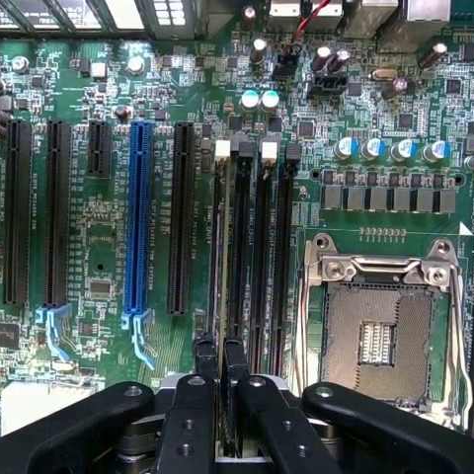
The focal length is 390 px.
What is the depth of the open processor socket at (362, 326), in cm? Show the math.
Actual size ≈ 7.8 cm
Endpoints: (296, 322), (462, 333)
Apparent size = sqrt((462 - 296)^2 + (333 - 322)^2) = 166 px
Distance = focal length * actual size / apparent size = 390 * 7.8 / 166 = 18.3 cm
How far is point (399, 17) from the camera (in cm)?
15.7
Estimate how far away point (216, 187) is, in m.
0.185
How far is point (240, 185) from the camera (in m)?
0.183
